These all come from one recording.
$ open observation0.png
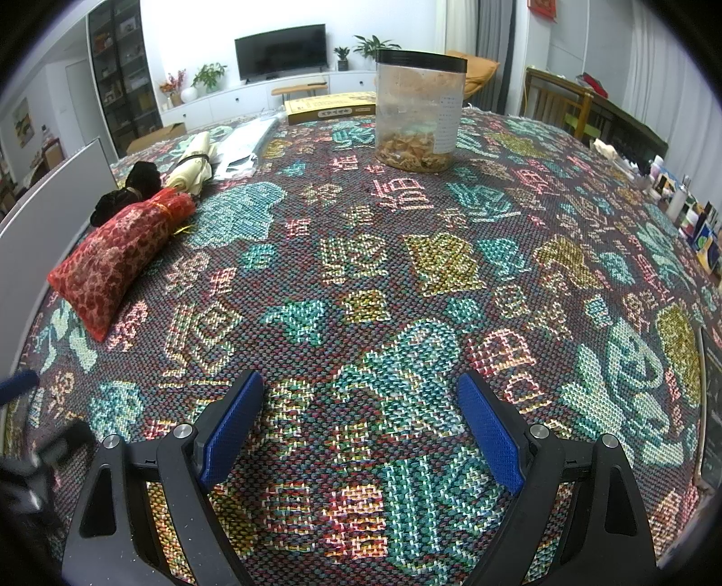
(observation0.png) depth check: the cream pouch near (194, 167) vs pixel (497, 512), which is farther the cream pouch near (194, 167)
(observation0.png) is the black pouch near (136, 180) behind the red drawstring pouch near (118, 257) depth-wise yep
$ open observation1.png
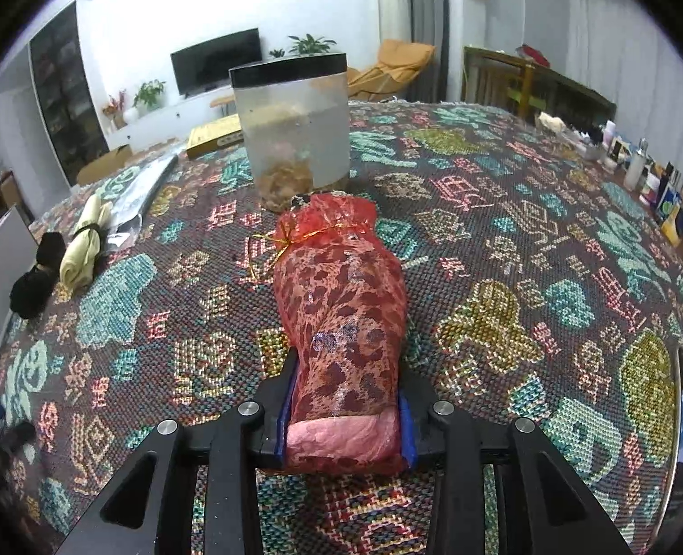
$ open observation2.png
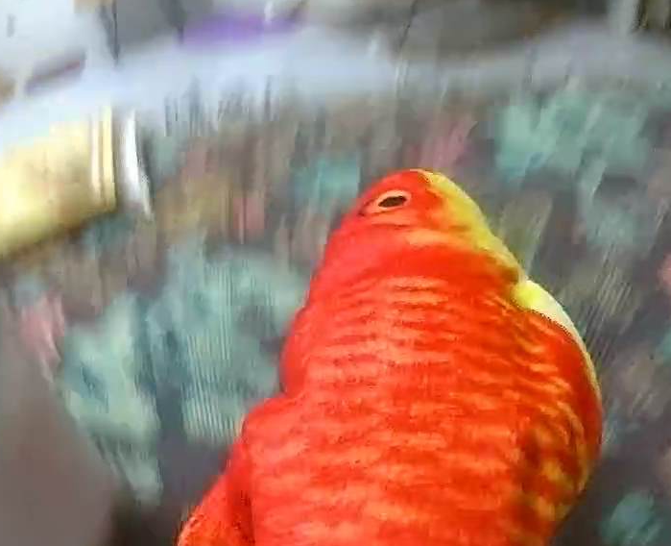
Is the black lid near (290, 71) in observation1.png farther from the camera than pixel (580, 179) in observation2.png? nope
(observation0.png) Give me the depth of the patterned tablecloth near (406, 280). around 15.3 cm
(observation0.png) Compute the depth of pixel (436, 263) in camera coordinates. around 16.1 cm
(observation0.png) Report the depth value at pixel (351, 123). around 34.5 cm
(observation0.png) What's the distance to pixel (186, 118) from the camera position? around 200.9 cm
